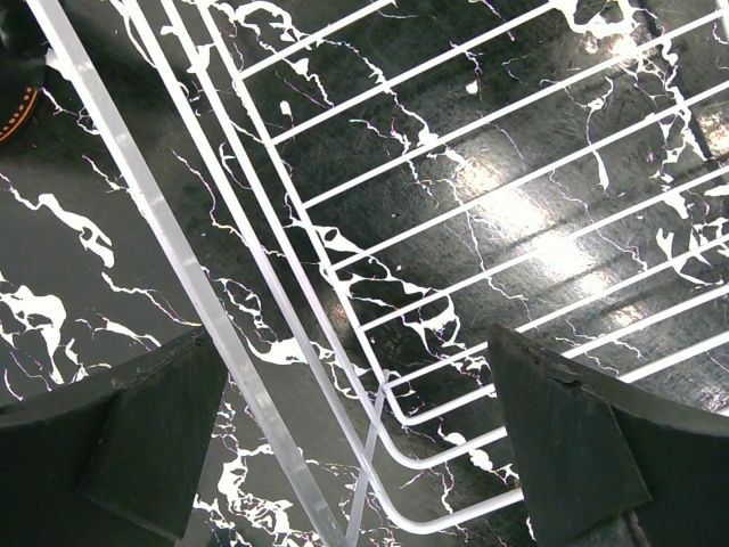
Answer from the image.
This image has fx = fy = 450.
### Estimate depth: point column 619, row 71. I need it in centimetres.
20.3

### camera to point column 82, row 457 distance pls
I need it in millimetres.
70

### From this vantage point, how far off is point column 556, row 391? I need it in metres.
0.101

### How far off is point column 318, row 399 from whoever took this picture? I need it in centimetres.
23.3

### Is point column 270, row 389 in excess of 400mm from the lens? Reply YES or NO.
NO

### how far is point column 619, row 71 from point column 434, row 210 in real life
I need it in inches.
4.1

